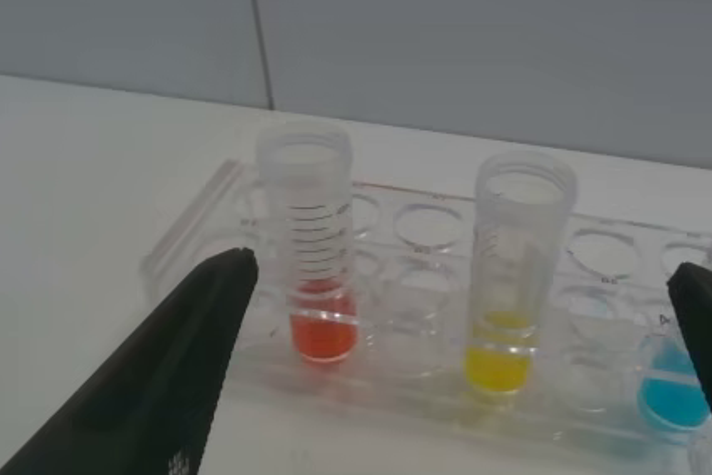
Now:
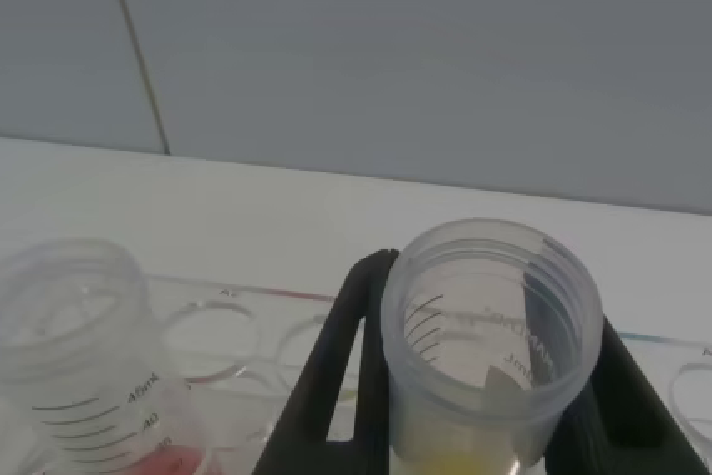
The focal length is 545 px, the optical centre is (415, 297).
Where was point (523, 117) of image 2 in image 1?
[568, 83]
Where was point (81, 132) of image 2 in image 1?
[206, 89]
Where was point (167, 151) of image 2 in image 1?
[272, 106]
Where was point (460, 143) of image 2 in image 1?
[515, 103]
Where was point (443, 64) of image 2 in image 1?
[505, 37]
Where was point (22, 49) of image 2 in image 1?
[170, 20]
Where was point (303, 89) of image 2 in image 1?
[390, 56]
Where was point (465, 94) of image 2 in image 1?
[522, 62]
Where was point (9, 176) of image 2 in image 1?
[151, 122]
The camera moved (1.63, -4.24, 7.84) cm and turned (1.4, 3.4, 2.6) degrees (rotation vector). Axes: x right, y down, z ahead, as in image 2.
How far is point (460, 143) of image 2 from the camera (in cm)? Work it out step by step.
Match in image 1: (515, 103)
Lens distortion: small
Corrected for the turn = (515, 103) rotated by (-1.4, -3.4, -2.6) degrees = (473, 116)
Disparity in y = 116 - 143 = -27 px
Pixels from centre = 116 - 297 = -181 px
Depth = (focal length × move down - pixels from centre × move ahead) / disparity = (545 × (-4.24) - (-181) × 7.84) / (-27) = (-2310.8 - (-1419.04)) / (-27) = -891.76 / (-27) = 33.0 cm
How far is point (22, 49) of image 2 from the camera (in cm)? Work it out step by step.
Match in image 1: (170, 20)
Lens distortion: small
Corrected for the turn = (170, 20) rotated by (-1.4, -3.4, -2.6) degrees = (121, 41)
Disparity in x = 121 - 22 = 99 px
Pixels from centre = 121 - 415 = -294 px
Depth = (focal length × move right - pixels from centre × move ahead) / disparity = (545 × 1.63 - (-294) × 7.84) / 99 = (888.35 - (-2304.96)) / 99 = 3193.31 / 99 = 32.3 cm
